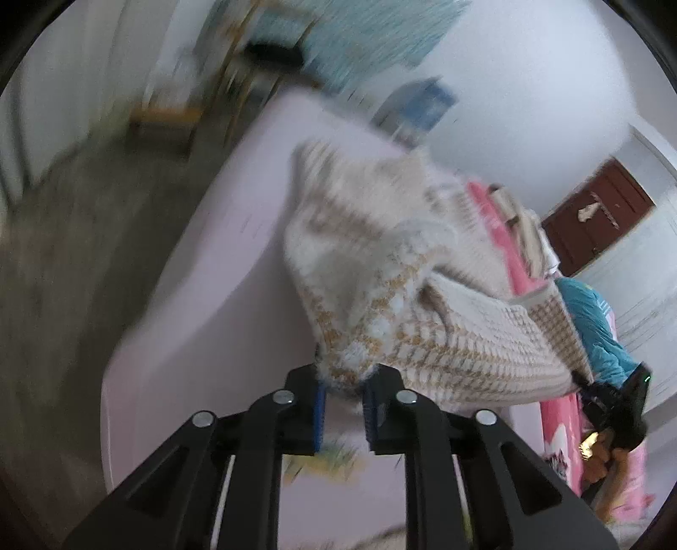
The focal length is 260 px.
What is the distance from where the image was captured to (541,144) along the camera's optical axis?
4.754 ft

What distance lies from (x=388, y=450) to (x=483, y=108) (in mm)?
2069

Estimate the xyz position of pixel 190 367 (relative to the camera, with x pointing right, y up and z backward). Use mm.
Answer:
(-99, -55, -148)

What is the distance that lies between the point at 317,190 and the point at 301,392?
0.237m

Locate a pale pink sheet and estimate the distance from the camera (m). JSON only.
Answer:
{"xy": [220, 254], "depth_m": 0.201}

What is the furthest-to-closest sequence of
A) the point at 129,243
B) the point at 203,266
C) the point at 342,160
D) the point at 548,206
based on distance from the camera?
the point at 548,206, the point at 129,243, the point at 342,160, the point at 203,266

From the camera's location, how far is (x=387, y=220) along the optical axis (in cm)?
30.1

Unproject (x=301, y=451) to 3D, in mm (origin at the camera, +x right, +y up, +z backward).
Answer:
(-11, -48, -64)

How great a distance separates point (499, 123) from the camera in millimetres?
1382

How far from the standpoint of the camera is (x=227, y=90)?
1171mm

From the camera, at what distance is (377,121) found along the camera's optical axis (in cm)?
156.0

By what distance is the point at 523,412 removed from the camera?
0.950 feet

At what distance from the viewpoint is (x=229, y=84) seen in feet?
3.726

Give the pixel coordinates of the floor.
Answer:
(64, 275)

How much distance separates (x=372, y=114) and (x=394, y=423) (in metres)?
1.910

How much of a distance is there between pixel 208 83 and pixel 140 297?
1.206 meters

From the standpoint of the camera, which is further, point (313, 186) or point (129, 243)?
point (129, 243)

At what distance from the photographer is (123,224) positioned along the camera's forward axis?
57.2cm

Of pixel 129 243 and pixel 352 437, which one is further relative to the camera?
pixel 129 243
